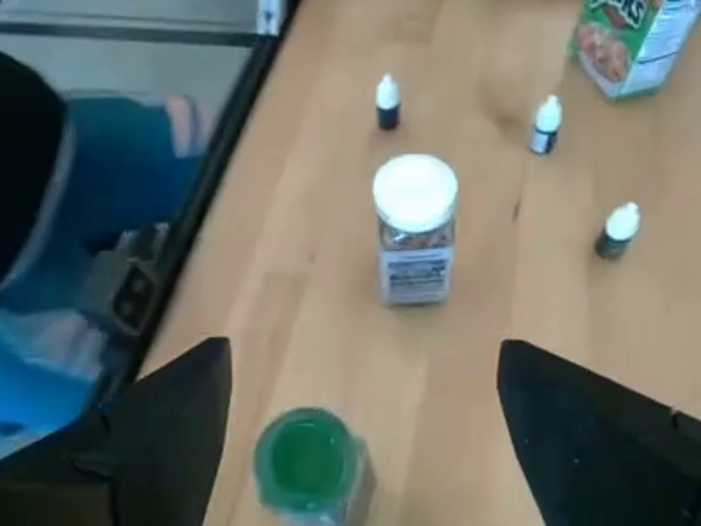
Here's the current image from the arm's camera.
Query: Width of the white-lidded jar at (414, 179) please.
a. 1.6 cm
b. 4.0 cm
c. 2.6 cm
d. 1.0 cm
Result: b
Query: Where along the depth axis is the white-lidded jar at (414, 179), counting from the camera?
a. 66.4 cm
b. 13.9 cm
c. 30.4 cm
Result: c
